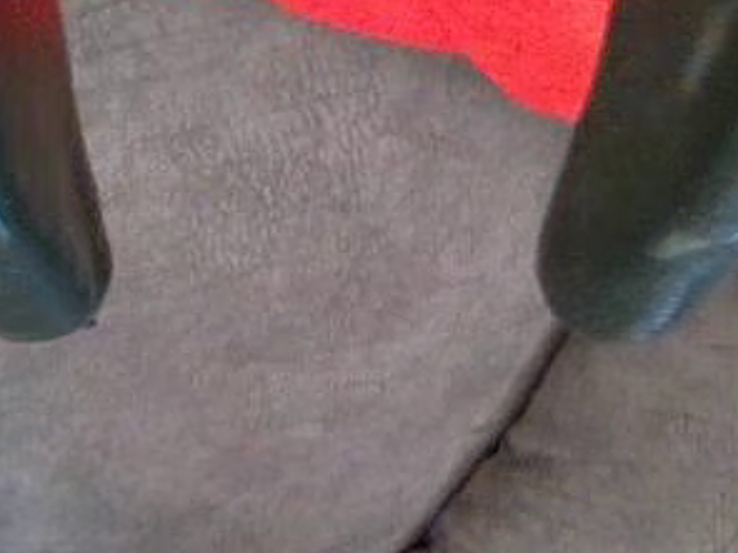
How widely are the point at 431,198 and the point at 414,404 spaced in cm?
8.7

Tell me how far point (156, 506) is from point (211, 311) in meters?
0.09

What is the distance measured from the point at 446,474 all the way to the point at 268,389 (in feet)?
0.33

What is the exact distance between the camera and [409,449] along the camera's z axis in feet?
1.34

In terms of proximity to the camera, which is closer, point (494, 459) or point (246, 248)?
point (246, 248)

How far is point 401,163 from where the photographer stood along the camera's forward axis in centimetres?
34.3

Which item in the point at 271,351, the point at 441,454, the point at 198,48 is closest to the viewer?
the point at 198,48

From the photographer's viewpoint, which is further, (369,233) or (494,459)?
(494,459)

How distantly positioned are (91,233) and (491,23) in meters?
0.17

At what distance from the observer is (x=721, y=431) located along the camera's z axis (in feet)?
1.12

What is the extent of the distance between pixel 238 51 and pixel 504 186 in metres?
0.11

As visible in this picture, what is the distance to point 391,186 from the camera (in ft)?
1.13

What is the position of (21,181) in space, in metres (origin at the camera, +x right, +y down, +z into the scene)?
(-0.026, -0.007, 0.073)

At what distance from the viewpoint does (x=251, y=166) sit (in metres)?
0.33

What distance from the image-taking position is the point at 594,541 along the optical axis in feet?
1.22

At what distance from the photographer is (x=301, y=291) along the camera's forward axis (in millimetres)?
350

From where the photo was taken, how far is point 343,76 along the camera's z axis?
12.86 inches

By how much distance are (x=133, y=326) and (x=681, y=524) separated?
20.5 centimetres

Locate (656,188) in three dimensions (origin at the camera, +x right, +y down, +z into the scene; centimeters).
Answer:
(2.3, -0.7, 8.2)

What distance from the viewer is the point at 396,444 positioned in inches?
15.84

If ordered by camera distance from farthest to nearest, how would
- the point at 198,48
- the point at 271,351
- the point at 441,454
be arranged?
the point at 441,454 > the point at 271,351 > the point at 198,48

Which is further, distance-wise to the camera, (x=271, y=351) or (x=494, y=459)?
(x=494, y=459)

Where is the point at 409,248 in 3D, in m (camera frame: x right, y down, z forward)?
(0.014, -0.009, 0.356)
